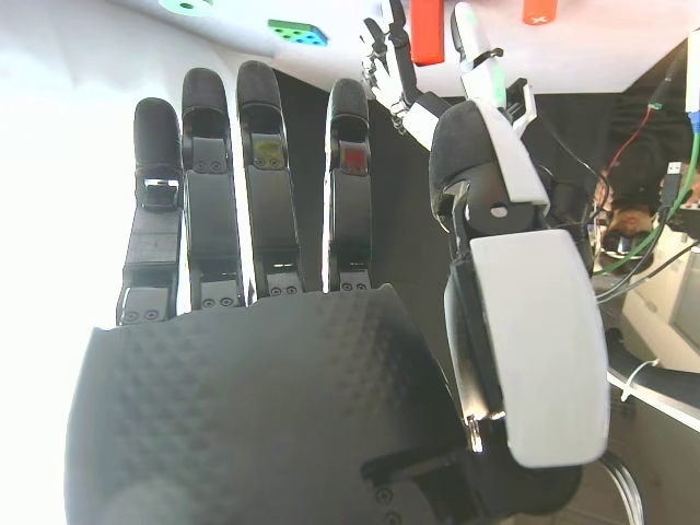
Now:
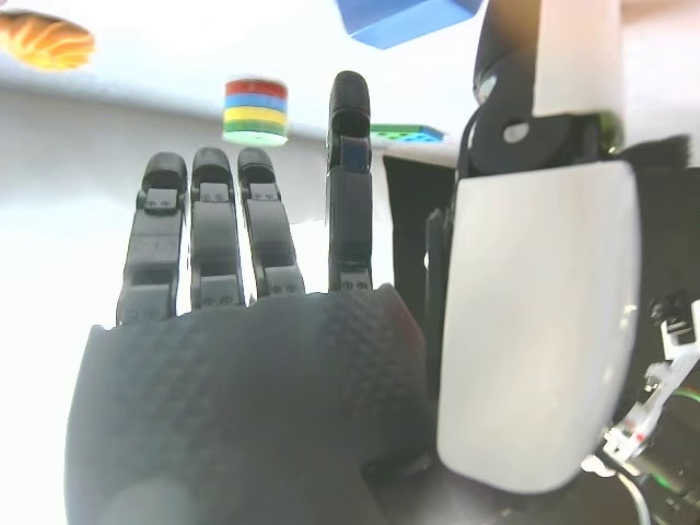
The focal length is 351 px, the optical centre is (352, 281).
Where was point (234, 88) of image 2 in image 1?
out of view
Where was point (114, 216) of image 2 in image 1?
[26, 74]
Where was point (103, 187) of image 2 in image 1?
[12, 40]
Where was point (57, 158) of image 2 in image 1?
out of view
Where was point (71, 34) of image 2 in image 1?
out of view
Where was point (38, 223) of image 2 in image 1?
out of view
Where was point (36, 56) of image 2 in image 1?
out of view
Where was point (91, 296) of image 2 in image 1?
[11, 157]
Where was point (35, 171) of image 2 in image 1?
out of view
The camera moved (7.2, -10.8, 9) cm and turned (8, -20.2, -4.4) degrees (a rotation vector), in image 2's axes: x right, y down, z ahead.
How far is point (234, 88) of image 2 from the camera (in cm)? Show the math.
In image 1: out of view, so can't triangulate
Depth by eye ~ 25.0 cm
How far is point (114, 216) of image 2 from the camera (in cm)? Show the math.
In image 1: (26, 74)
Lens distortion: too large to triangulate
Depth by eye ~ 35.8 cm
